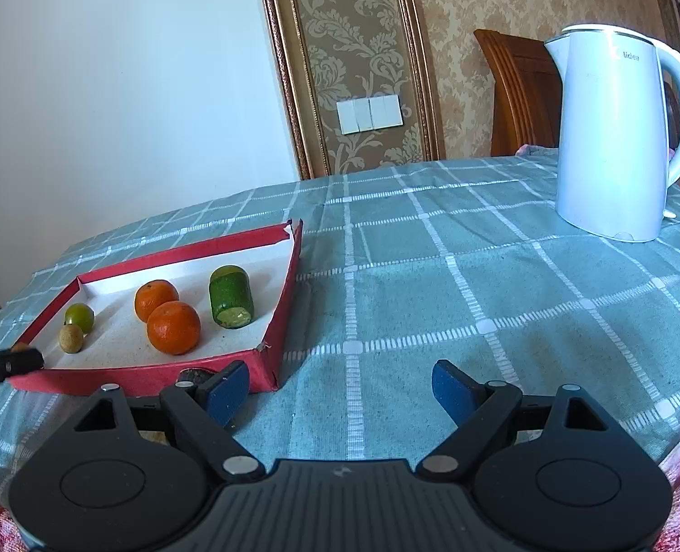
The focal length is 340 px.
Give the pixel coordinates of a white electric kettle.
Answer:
(617, 131)

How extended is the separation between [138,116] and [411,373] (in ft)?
3.07

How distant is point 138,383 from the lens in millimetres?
183

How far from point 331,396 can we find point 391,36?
0.91 m

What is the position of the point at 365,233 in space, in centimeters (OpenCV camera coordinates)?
(2.7, -4.7, 36.9)

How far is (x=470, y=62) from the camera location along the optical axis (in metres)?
0.85

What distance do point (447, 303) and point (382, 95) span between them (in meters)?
0.75

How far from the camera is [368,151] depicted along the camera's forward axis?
2.817ft

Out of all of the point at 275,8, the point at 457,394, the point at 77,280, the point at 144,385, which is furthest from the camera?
the point at 275,8

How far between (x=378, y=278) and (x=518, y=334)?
127 millimetres

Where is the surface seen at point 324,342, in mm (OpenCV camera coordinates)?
(-11, 45, 225)

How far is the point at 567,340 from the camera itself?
0.587ft

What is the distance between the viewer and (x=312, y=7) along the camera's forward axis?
2.135 ft

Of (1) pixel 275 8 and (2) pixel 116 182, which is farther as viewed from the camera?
(2) pixel 116 182

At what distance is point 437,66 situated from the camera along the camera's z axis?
2.761 ft

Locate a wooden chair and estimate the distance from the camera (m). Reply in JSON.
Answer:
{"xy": [517, 90], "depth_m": 0.808}

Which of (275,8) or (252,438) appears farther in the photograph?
(275,8)

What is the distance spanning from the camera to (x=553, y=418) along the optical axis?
0.211ft

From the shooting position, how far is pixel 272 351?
19.6 cm
